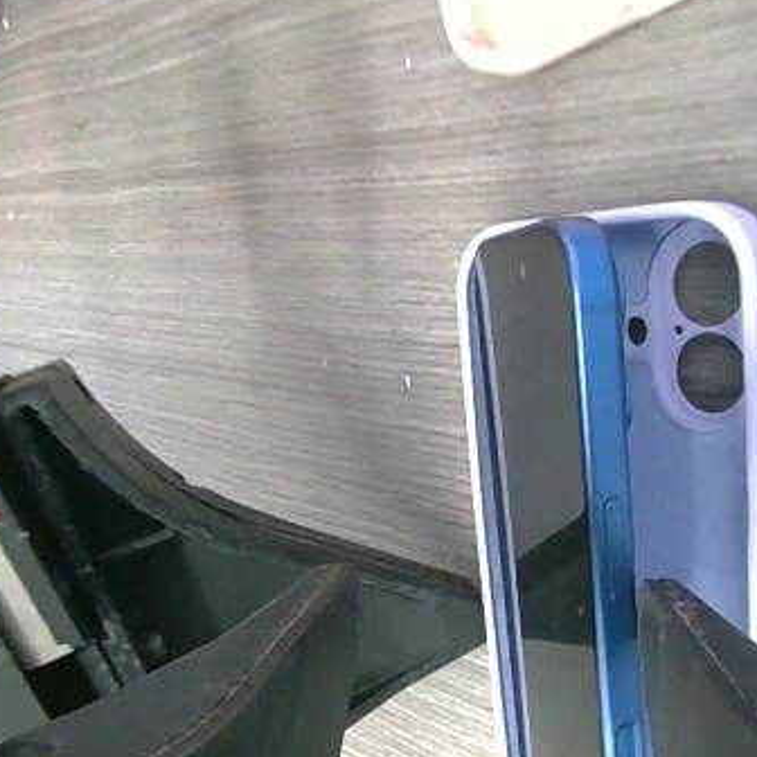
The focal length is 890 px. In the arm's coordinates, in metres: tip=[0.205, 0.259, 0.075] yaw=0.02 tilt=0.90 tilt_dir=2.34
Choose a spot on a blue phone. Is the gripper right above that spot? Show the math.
Blue phone: at (575, 629)
Where the gripper would land: (663, 525)
Offset right in the image ≈ 0.008 m (as if seen from straight overhead; perspective puts the point's pixel left of the landing spot)
Offset up in the image ≈ -0.008 m
Image right, in the arm's axes = (cos(yaw), sin(yaw)) = (cos(0.02), sin(0.02)) = (1.000, 0.020)
Image up, in the arm's axes = (-sin(yaw), cos(yaw)) = (-0.020, 1.000)
Move = offset right × image right + offset up × image up = 0.008 × (1.000, 0.020) + (-0.008) × (-0.020, 1.000) = (0.008, -0.008) m
Target = tip + move = (0.205, 0.259) + (0.008, -0.008) = (0.213, 0.251) m
Length of the move = √(0.008² + (-0.008)²) = 0.011 m
Lined up (within 0.02 m)? 0.011 < 0.02, so yes
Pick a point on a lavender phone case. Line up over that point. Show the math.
Lavender phone case: at (710, 433)
Where the gripper would land: (663, 525)
Offset right in the image ≈ 0.009 m
Offset up in the image ≈ 0.021 m
Image right, in the arm's axes = (cos(yaw), sin(yaw)) = (cos(0.02), sin(0.02)) = (1.000, 0.020)
Image up, in the arm's axes = (-sin(yaw), cos(yaw)) = (-0.020, 1.000)
Move = offset right × image right + offset up × image up = 0.009 × (1.000, 0.020) + 0.021 × (-0.020, 1.000) = (0.009, 0.021) m
Target = tip + move = (0.205, 0.259) + (0.009, 0.021) = (0.214, 0.280) m
Length of the move = √(0.009² + 0.021²) = 0.023 m
Lined up to begin with (within 0.02 m)? 0.023 ≥ 0.02, so no
